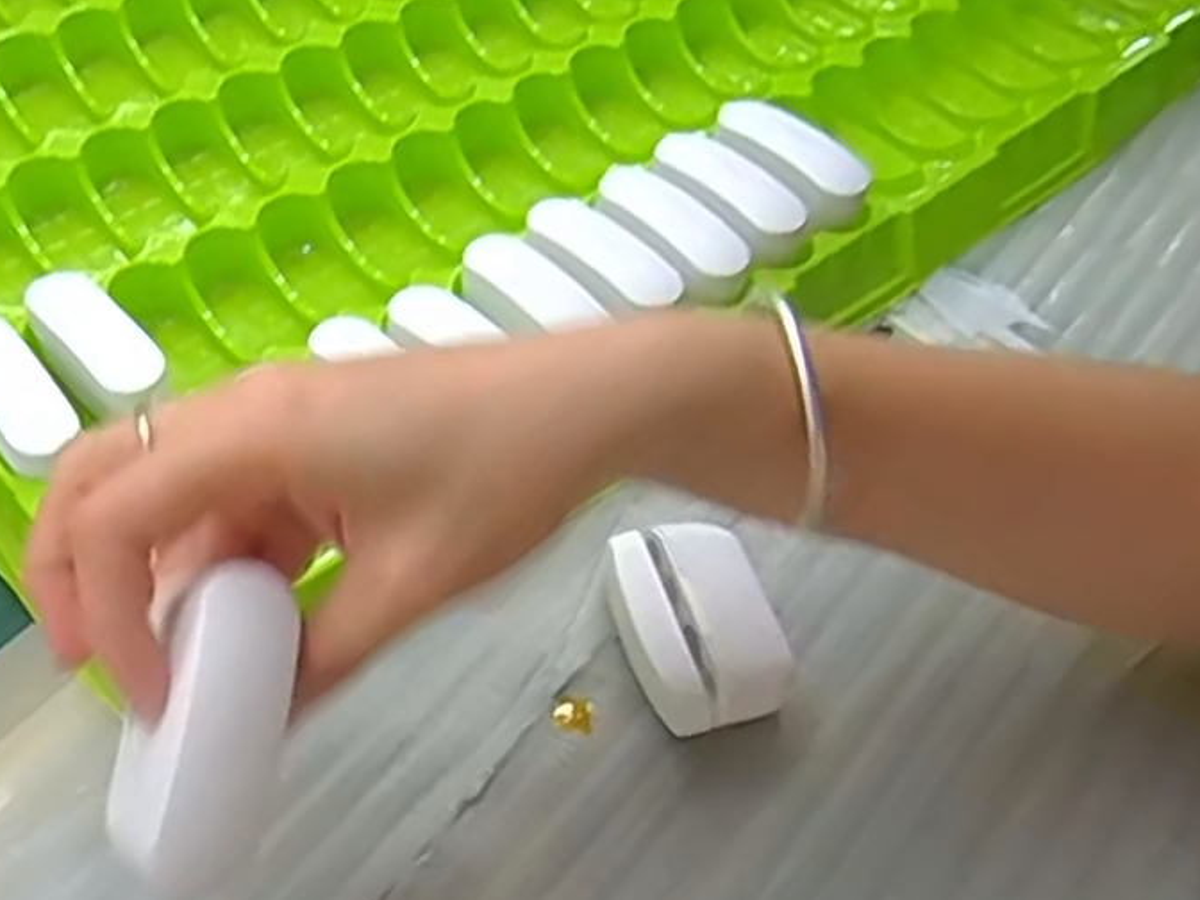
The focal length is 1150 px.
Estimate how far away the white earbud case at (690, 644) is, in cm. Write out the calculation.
Edges: (662, 524), (734, 726)
True size ~ 6.3 cm
Size in pixels = sqrt((734 - 662)**2 + (726 - 524)**2) = 214 px
Distance from the camera = focal length * true size / size in pixels = 1150 * 6.3 / 214 = 33.9 cm
